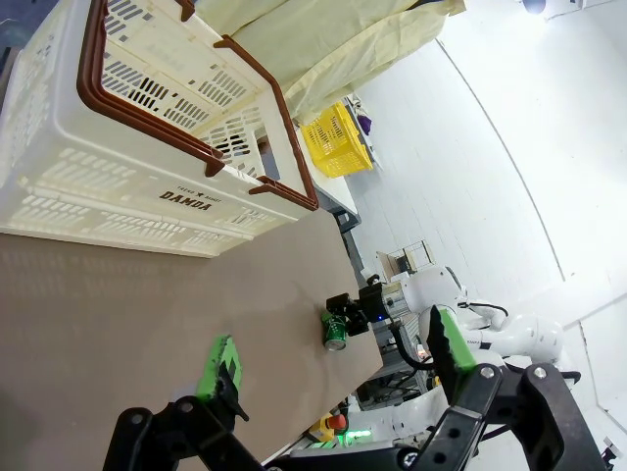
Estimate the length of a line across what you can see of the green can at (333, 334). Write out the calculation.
Real size ≈ 8.9 cm
Endpoints: (333, 315), (333, 350)
Apparent size = 350 - 315 = 35 px
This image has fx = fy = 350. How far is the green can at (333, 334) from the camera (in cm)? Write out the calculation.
Distance = focal length · real size / apparent size = 350 · 8.9 / 35 = 89.0 cm
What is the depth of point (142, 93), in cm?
47.5
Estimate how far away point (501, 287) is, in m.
3.91
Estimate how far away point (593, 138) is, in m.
3.37
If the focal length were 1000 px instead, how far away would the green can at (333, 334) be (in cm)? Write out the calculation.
Distance = focal length · real size / apparent size = 1000 · 8.9 / 35 = 254.3 cm
